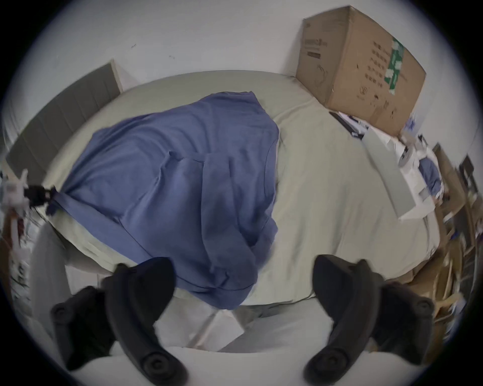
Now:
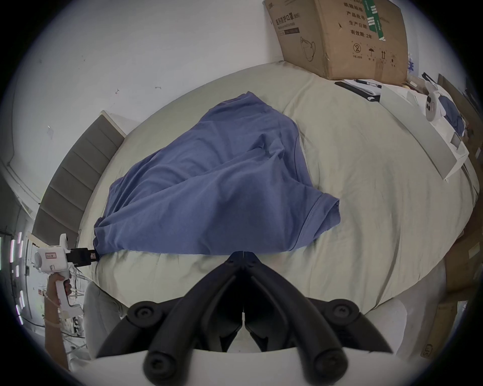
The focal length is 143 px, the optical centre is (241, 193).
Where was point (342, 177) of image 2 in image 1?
[302, 181]
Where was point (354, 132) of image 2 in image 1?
[326, 153]
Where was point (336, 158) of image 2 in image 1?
[302, 166]
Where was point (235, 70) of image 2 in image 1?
[248, 68]
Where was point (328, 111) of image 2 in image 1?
[311, 130]
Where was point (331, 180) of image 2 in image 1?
[291, 180]
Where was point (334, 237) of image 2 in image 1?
[282, 223]
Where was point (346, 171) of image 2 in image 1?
[307, 178]
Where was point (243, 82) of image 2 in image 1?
[250, 81]
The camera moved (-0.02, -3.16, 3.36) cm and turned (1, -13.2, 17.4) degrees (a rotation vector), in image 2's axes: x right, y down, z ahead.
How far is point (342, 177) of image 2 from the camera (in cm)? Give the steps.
Same point in image 1: (302, 181)
Lens distortion: too large to triangulate
Depth by eye: about 17.1 cm
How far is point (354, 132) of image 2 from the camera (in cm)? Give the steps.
Same point in image 1: (326, 153)
Lens distortion: too large to triangulate
Depth by eye: about 20.1 cm
